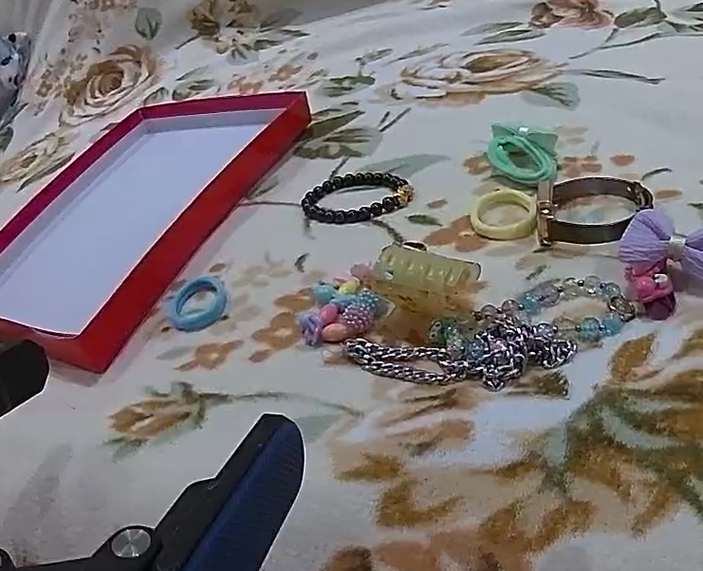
[request] Could you estimate how far the surface at (413, 138) is from the camera? Answer in a sentence.
[reply] The distance from the camera to the surface at (413, 138) comes out to 404 millimetres.
[request] Give an estimate of the distance between the surface at (576, 131) and the surface at (413, 138). Answer in a sentence.
[reply] The direct distance between the surface at (576, 131) and the surface at (413, 138) works out to 117 millimetres.
[request] Where along the depth axis is the surface at (18, 297), counting from the camera? Answer in a sentence.
[reply] In camera coordinates, the surface at (18, 297) has a depth of 404 millimetres.
[request] As seen in the photo, which lies farther from the camera: the surface at (576, 131) or the surface at (683, 365)? Answer in a sentence.
[reply] When the surface at (576, 131) and the surface at (683, 365) are compared by camera distance, the farther is the surface at (576, 131).
[request] Is it more than 700 millimetres from the camera to the surface at (46, 215)?
[reply] nope
[request] How far from the camera would you say the surface at (203, 89) is? Answer in a sentence.
[reply] From the viewpoint of this photo, the surface at (203, 89) is 662 millimetres away.
[request] depth of the surface at (247, 176)
Answer in a sentence.
[reply] The range from the camera to the surface at (247, 176) is 415 millimetres.
